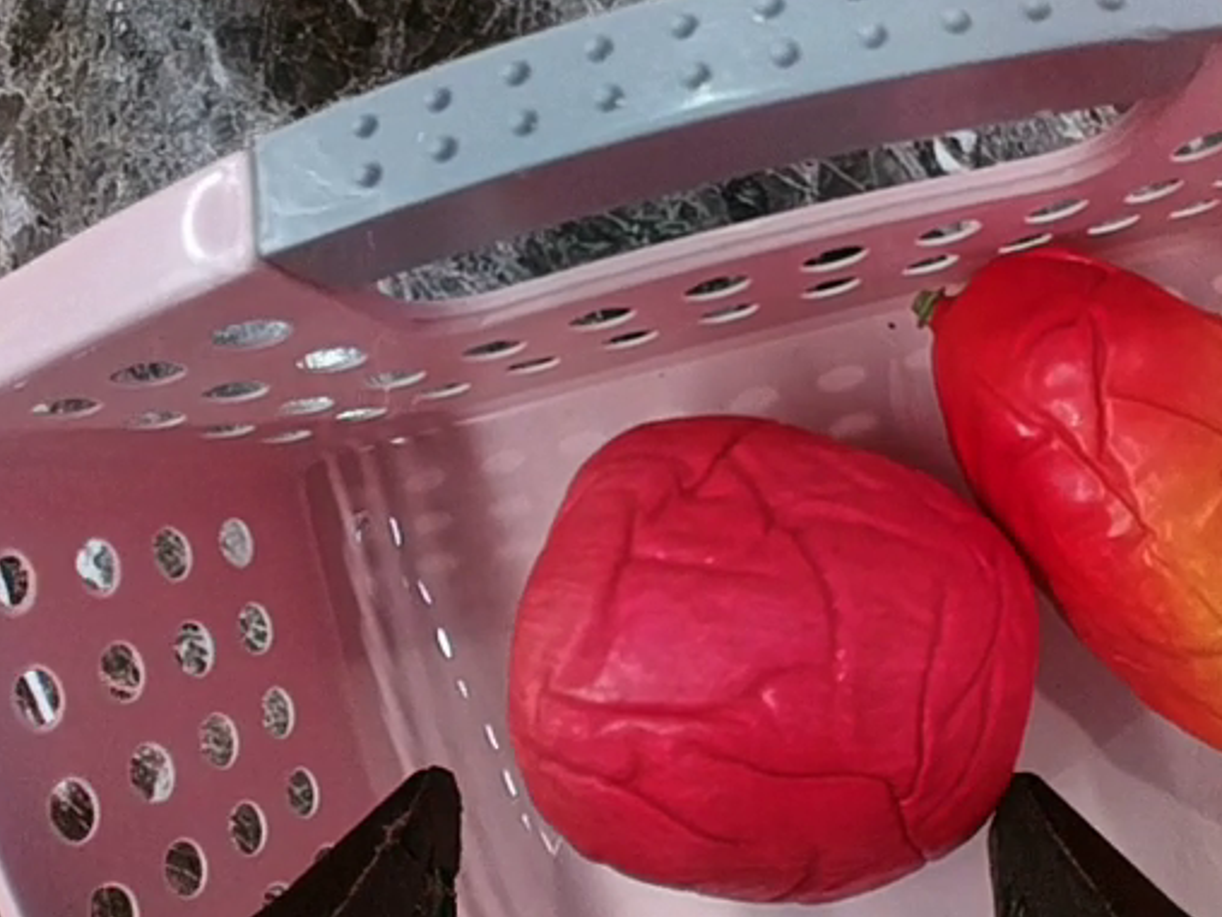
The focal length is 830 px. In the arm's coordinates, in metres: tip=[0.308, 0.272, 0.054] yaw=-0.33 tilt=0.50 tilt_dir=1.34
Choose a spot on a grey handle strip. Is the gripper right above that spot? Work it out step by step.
Grey handle strip: pixel (667, 95)
Where the gripper would land: (726, 822)
Error right in the picture ≈ -0.001 m
Error up in the picture ≈ 0.071 m
Picture right, in the arm's axes = (cos(yaw), sin(yaw)) = (cos(-0.33), sin(-0.33)) = (0.946, -0.324)
Picture up, in the arm's axes = (-sin(yaw), cos(yaw)) = (0.324, 0.946)
Move = error right × picture right + error up × picture up = -0.001 × (0.946, -0.324) + 0.071 × (0.324, 0.946) = (0.022, 0.067) m
Target = tip + move = (0.308, 0.272) + (0.022, 0.067) = (0.330, 0.339) m
Length of the move = √(0.022² + 0.067²) = 0.071 m
Lined up (within 0.02 m)? 0.071 ≥ 0.02, so no
